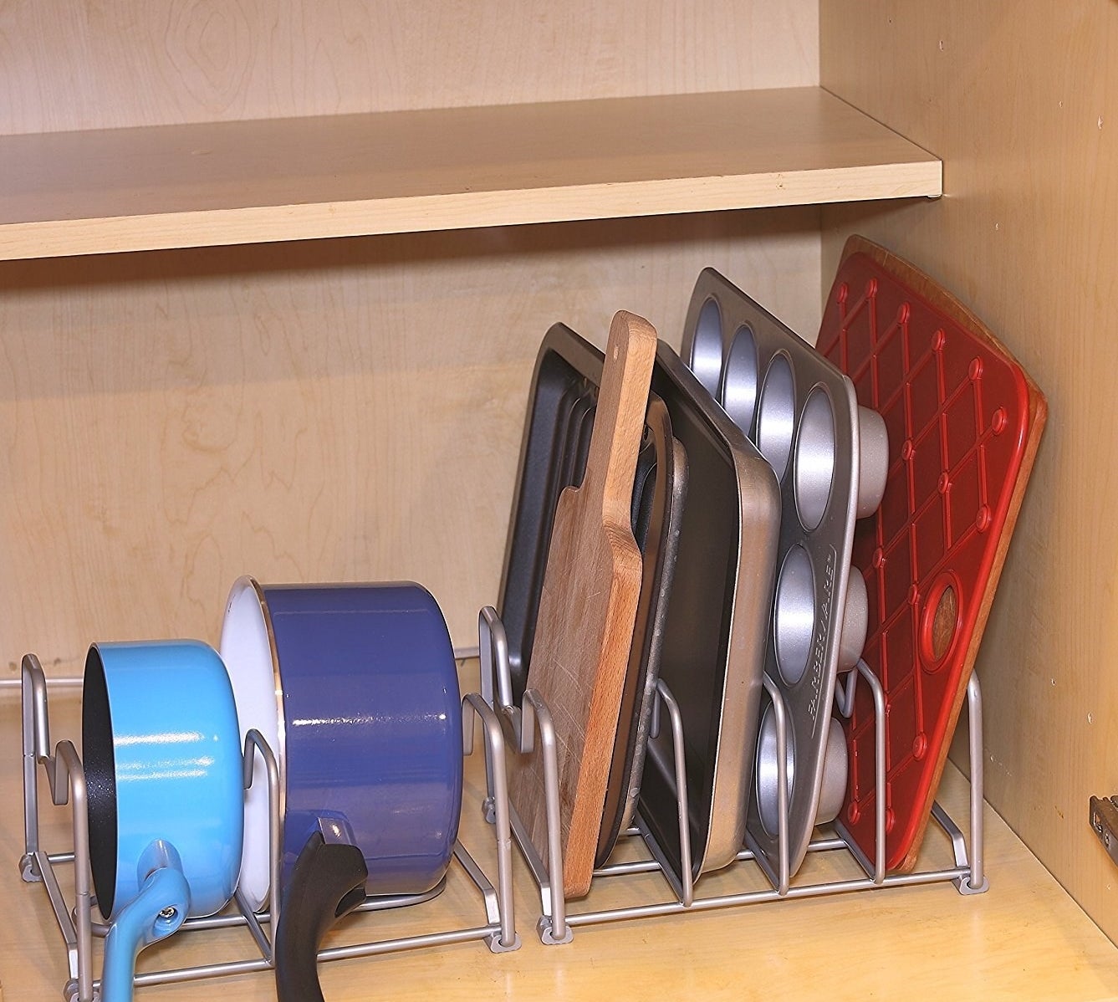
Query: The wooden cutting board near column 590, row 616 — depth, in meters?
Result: 1.068 meters
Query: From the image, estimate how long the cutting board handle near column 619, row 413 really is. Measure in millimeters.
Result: 97 millimeters
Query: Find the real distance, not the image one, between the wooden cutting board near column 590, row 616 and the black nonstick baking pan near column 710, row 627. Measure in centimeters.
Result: 5.8 centimeters
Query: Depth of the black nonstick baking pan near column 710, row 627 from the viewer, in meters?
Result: 1.075 meters
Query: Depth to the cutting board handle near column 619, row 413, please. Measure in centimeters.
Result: 104.3 centimeters
